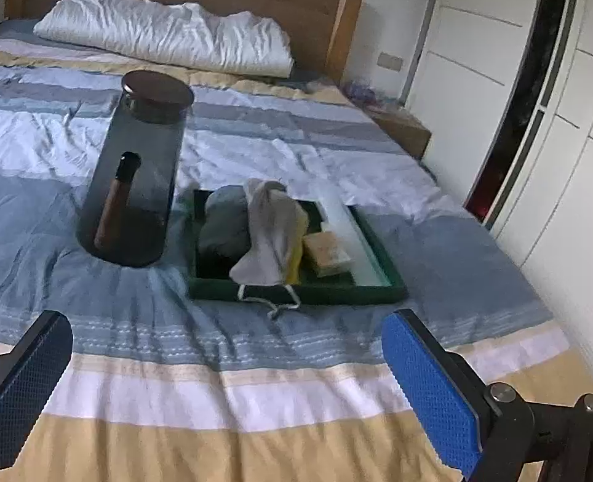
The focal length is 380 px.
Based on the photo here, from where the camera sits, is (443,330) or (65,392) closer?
(65,392)

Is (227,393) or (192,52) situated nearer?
(227,393)

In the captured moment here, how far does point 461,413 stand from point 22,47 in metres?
1.499

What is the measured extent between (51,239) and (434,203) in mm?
723

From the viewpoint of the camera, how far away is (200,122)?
85.8 centimetres

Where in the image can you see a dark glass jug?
(137, 188)

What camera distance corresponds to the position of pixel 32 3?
3.764 ft

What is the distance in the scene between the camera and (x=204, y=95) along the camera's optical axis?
3.431 ft

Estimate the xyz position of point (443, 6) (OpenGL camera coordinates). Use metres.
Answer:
(0.800, 1.132, -1.578)

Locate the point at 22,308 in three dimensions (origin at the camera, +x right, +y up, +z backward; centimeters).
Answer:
(-28.3, -8.0, -32.7)

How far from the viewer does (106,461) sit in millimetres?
250

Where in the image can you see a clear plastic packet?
(350, 228)

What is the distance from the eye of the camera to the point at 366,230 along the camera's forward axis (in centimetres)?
59.2

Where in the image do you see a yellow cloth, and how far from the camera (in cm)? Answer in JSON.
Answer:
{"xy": [297, 253], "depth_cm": 49.0}

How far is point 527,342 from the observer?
0.511 m

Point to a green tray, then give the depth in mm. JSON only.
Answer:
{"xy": [380, 285], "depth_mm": 505}

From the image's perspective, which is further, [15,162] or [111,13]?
[111,13]

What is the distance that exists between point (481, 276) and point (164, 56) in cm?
116.3

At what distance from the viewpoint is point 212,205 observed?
0.514 meters

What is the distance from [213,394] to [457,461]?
28.9 centimetres

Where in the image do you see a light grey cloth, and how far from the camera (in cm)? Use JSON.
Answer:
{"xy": [270, 235], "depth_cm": 47.8}

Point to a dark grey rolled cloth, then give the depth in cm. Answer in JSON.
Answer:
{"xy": [224, 228], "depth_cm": 48.5}

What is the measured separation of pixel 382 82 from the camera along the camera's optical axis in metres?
1.875
